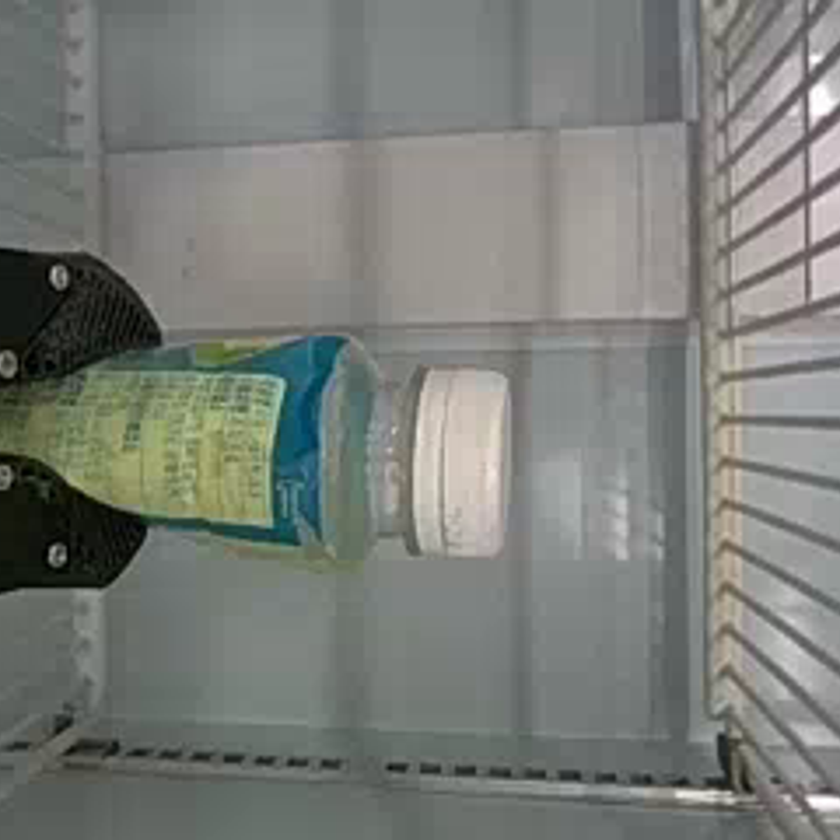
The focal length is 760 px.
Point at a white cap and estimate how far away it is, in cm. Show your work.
Pixel: (463, 418)
Opposite edges: (462, 369), (462, 554)
Size in the image = 554 − 369 = 185 px
Actual size ≈ 3.8 cm
Distance from the camera = focal length × actual size / size in the image = 760 × 3.8 / 185 = 15.6 cm
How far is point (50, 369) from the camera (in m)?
0.16
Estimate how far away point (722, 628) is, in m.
0.31
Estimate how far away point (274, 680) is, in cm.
37.0
